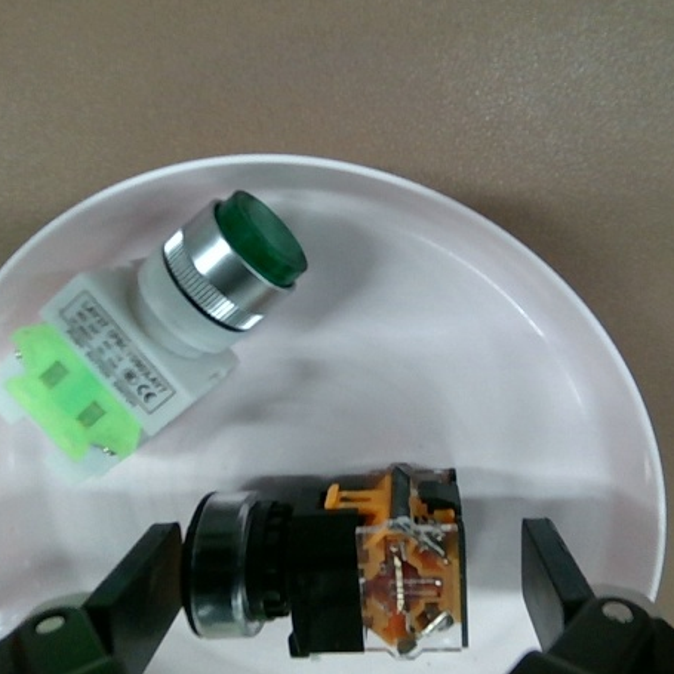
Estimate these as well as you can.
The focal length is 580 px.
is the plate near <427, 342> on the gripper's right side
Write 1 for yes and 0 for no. 1
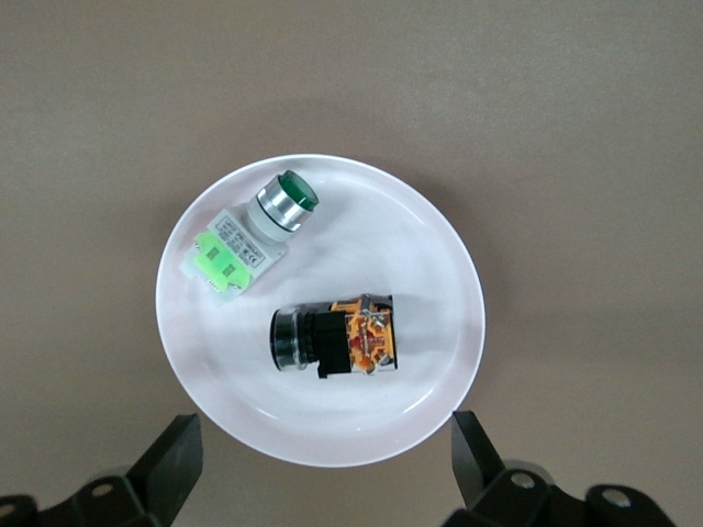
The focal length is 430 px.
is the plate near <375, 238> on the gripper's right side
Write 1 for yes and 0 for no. 1
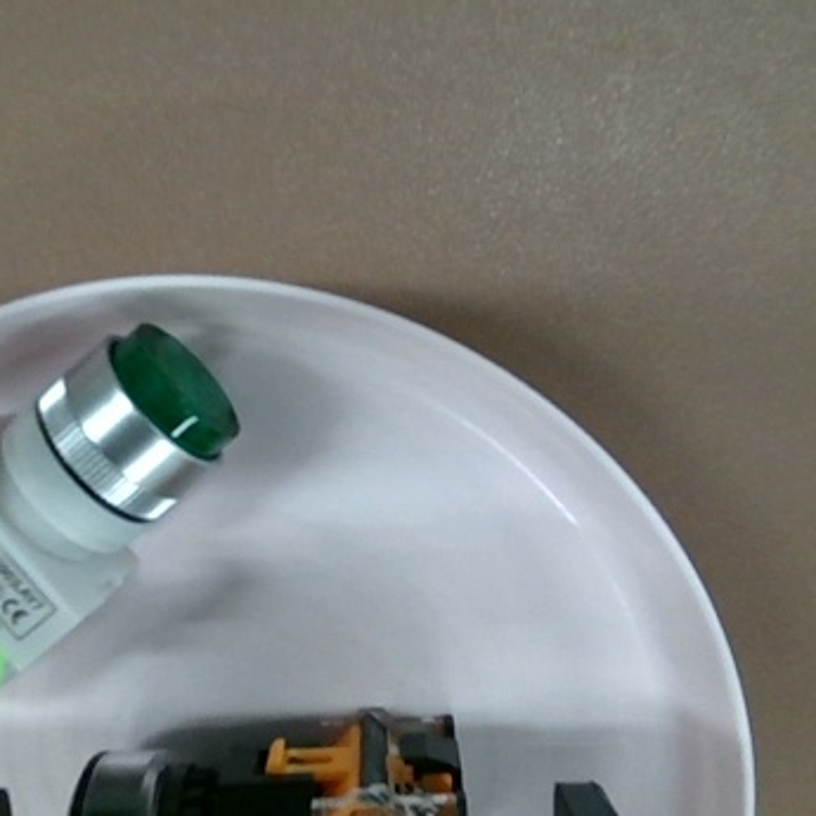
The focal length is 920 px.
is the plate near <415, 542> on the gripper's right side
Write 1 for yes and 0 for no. 1
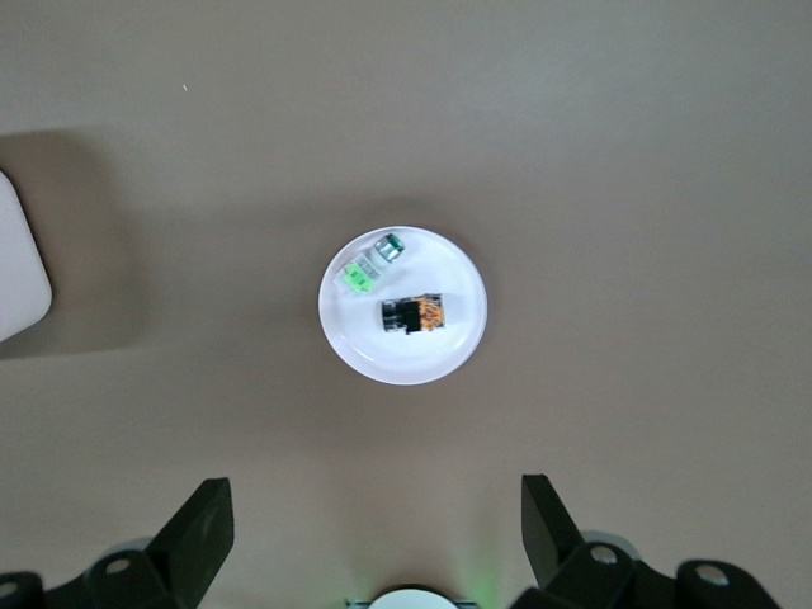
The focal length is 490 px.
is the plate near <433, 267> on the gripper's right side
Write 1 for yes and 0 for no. 1
